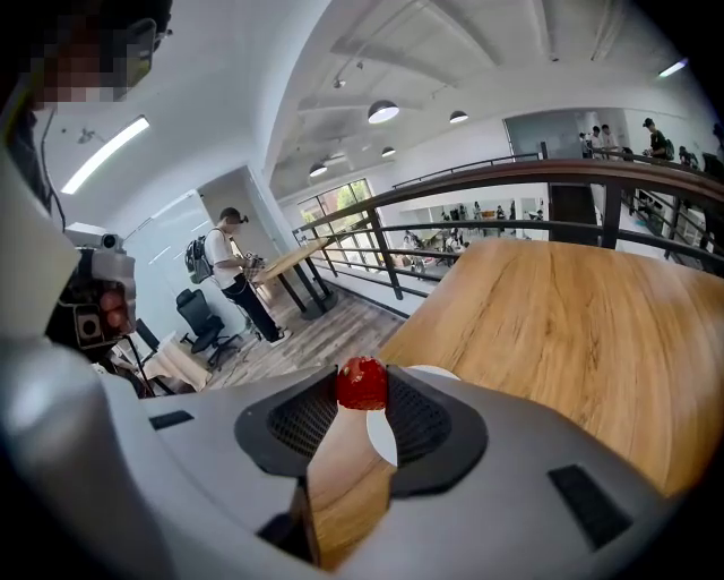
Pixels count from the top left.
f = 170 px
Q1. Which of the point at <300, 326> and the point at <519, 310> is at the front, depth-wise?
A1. the point at <519, 310>

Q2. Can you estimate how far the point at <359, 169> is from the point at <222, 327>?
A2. 4.39m

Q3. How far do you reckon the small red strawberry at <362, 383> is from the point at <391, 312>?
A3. 1.20m

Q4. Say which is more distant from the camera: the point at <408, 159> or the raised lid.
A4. I can't see the raised lid here.

